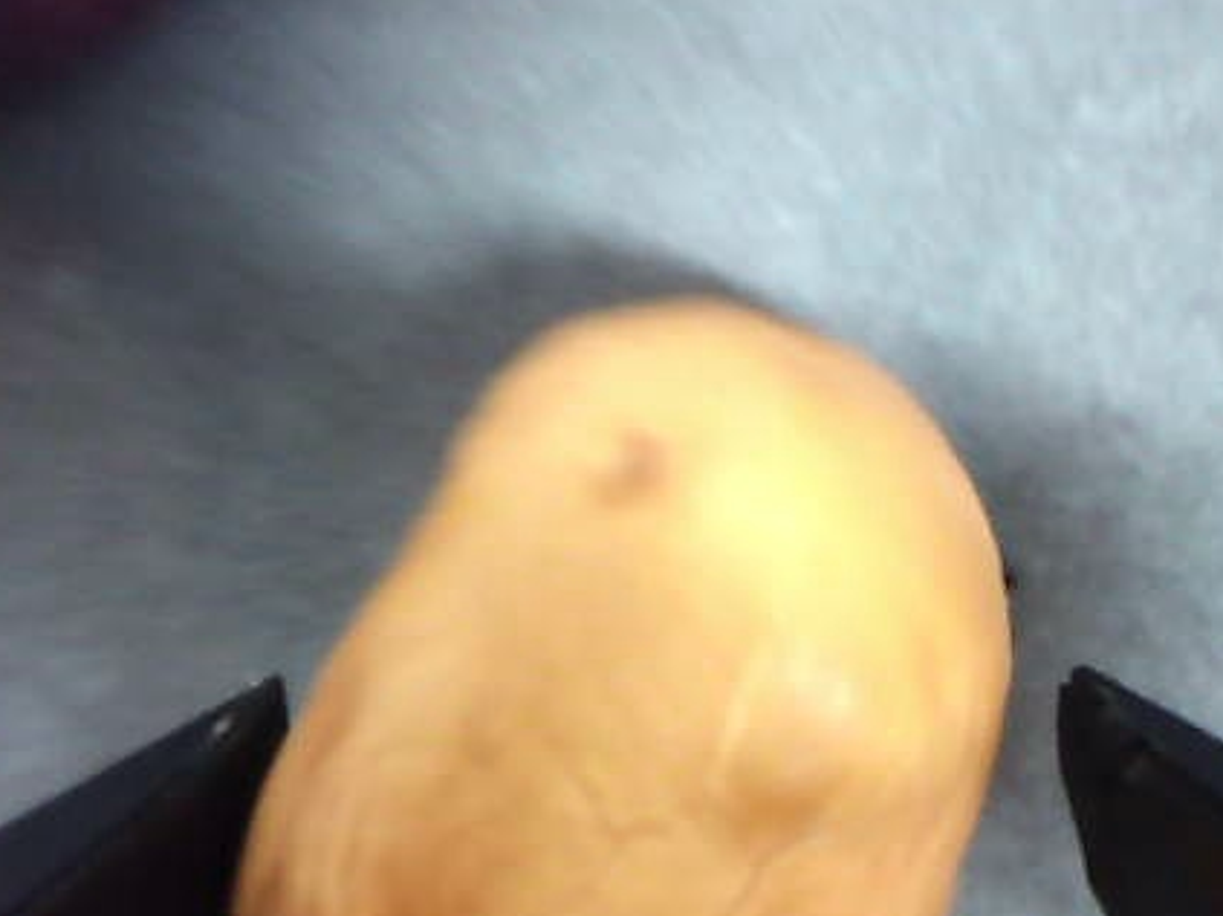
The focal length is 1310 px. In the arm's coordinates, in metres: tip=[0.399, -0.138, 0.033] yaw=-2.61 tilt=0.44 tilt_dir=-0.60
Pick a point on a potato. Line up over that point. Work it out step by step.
Potato: pixel (631, 738)
Spot straight below the gripper: (677, 718)
Offset right in the image: about 0.004 m
Offset up in the image: about 0.005 m
Image right, in the arm's axes = (cos(yaw), sin(yaw)) = (cos(-2.61), sin(-2.61)) = (-0.862, -0.507)
Image up, in the arm's axes = (-sin(yaw), cos(yaw)) = (0.507, -0.862)
Move = offset right * image right + offset up * image up = 0.004 * (-0.862, -0.507) + 0.005 * (0.507, -0.862) = (-0.001, -0.006) m
Target = tip + move = (0.399, -0.138) + (-0.001, -0.006) = (0.398, -0.144) m
Length of the move = sqrt((-0.001)^2 + (-0.006)^2) = 0.006 m
Lined up to begin with (within 0.02 m)? 0.006 < 0.02, so yes
